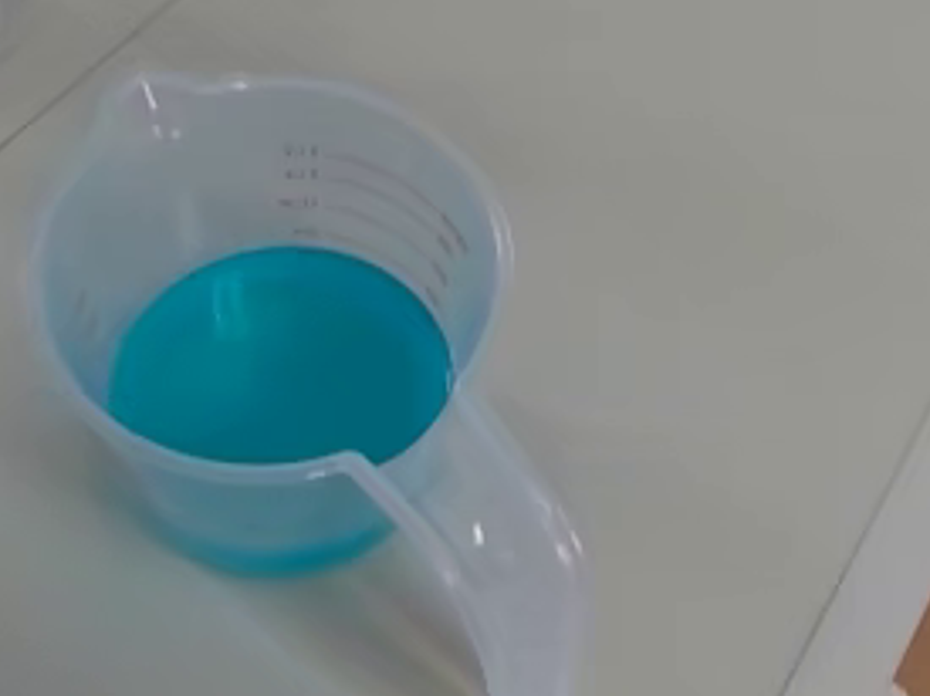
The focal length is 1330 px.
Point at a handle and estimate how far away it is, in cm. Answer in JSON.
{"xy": [468, 494], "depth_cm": 24.8}
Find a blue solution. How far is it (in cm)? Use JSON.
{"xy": [285, 353], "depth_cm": 32.6}
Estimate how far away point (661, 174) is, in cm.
39.8
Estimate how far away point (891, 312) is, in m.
0.383
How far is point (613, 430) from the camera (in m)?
0.349
